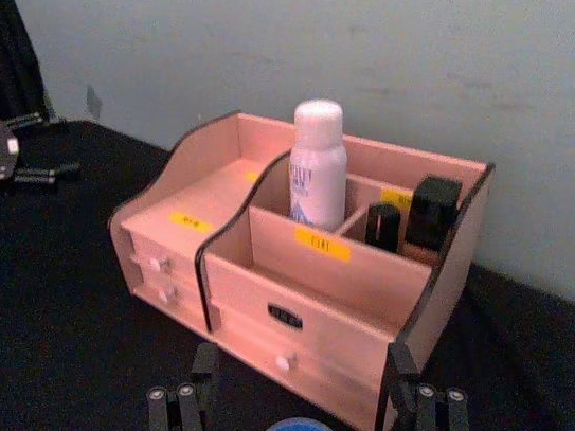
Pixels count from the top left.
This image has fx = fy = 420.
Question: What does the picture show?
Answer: A pink desktop organizer with drawers and open compartments sits on a black surface against a pale wall, with a few containers in it and gripper fingers at the bottom edge.

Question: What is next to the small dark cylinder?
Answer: A black box-shaped item is next to it.

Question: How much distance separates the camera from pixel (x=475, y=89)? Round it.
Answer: I'd estimate 38 cm.

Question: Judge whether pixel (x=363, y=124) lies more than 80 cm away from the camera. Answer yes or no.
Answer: no

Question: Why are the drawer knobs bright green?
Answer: The drawer knobs aren't green; they are a pale whitish pink.

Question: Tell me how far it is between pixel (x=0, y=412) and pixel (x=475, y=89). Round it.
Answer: The distance is about 48 cm.

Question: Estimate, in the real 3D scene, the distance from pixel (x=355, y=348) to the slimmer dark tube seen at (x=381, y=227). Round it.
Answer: 9 cm

